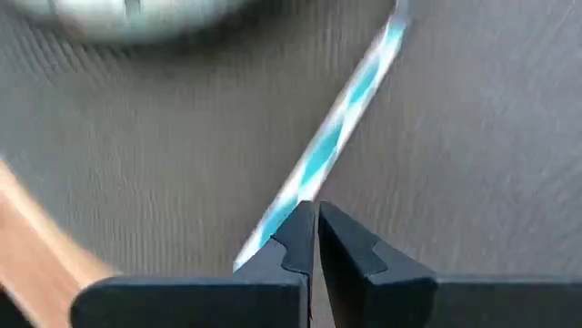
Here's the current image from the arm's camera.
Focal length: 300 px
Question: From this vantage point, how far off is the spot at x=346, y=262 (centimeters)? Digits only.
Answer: 7.0

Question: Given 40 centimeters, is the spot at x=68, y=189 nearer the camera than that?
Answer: Yes.

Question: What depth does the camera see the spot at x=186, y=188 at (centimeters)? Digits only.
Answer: 14.5

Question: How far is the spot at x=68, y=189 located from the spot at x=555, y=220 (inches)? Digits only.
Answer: 9.0

